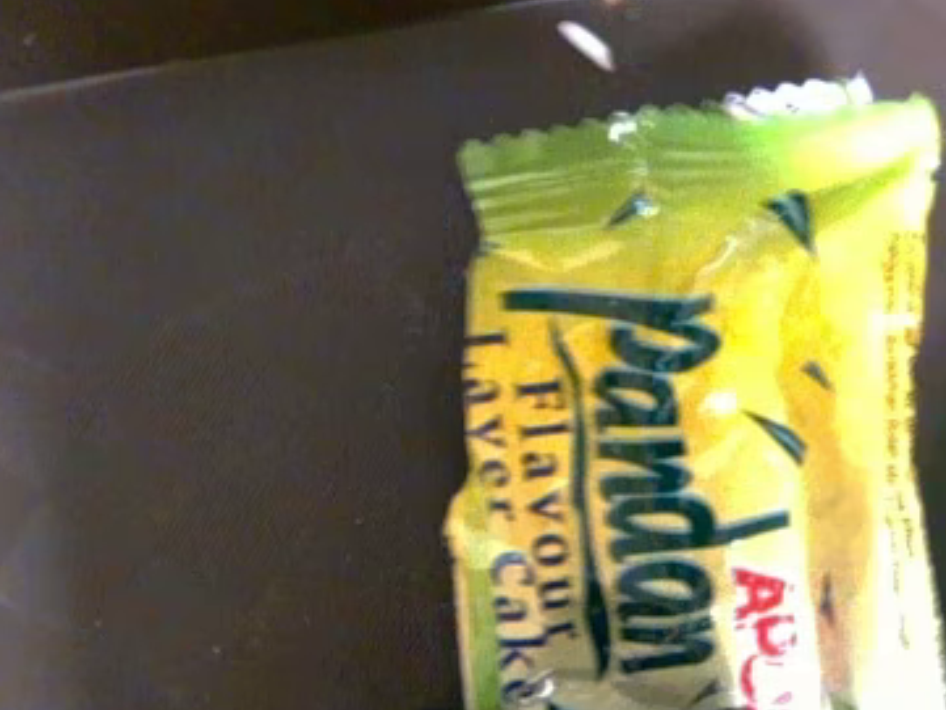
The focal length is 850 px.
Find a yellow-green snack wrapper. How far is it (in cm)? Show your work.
Pixel: (687, 520)
Edges: (448, 522), (916, 497)
Span in pixels = √((916 - 448)² + (522 - 497)²) = 469 px
True span ≈ 4.7 cm
Depth = focal length × true span / span in pixels = 850 × 4.7 / 469 = 8.5 cm
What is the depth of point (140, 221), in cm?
9.0
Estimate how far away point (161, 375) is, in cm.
9.1
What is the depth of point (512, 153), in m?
0.086
